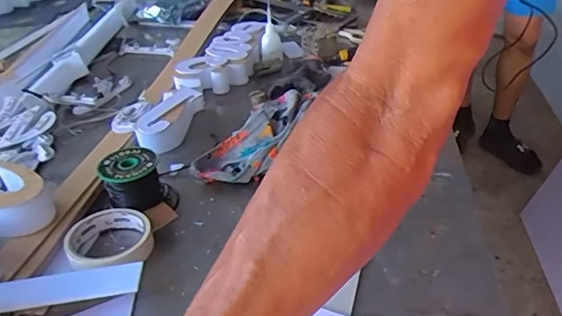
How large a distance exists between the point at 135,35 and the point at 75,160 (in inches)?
22.62

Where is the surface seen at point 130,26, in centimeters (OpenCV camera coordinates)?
(-35.5, -31.4, 126.7)

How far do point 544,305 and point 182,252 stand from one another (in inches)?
48.37

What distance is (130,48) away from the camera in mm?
1129

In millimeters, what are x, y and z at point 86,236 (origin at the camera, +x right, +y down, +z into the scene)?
(-221, 89, 617)

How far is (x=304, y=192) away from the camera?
0.920 feet

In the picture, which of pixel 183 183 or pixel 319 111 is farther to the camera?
pixel 183 183

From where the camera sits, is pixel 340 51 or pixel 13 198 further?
pixel 340 51

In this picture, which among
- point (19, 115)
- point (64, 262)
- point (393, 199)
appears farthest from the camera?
point (19, 115)

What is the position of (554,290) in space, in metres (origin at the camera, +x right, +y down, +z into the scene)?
(0.752, 0.364, 1.387)

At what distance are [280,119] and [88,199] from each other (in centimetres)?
27.3

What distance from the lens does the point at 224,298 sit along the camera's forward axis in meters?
0.27

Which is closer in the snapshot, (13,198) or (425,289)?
(425,289)

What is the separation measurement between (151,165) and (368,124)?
0.41 metres

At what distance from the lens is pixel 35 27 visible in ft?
4.19

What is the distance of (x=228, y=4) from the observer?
4.118 ft

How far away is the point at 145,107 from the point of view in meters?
0.84

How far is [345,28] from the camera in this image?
1.14m

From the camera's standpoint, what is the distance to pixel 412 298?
504 mm

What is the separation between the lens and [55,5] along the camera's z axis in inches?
56.11

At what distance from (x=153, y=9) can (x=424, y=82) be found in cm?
110.4

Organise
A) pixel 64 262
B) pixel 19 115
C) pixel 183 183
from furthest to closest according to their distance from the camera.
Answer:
pixel 19 115, pixel 183 183, pixel 64 262

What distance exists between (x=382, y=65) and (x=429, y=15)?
0.04 meters
